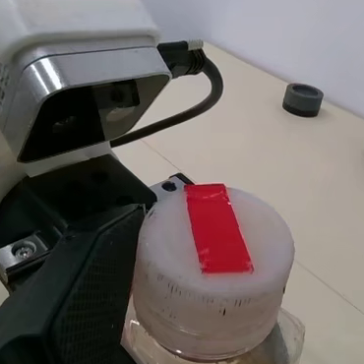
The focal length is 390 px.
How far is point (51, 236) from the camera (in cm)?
12.2
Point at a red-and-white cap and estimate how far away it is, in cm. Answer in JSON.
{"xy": [215, 254], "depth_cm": 9.6}
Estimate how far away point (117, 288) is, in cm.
7.9
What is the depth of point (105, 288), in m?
0.07
